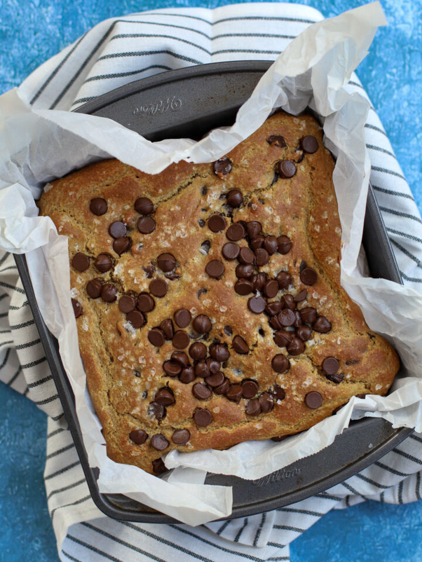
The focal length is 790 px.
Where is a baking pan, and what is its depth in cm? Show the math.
Position in the image: (194, 120)
Opposite edges: (173, 71), (275, 507)
Apparent size = √((275 - 173)² + (507 - 71)²) = 448 px
Real size ≈ 27.5 cm
Depth = focal length · real size / apparent size = 790 · 27.5 / 448 = 48.5 cm
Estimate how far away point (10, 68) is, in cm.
57.1
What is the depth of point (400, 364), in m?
0.504
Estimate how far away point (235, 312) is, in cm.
48.3
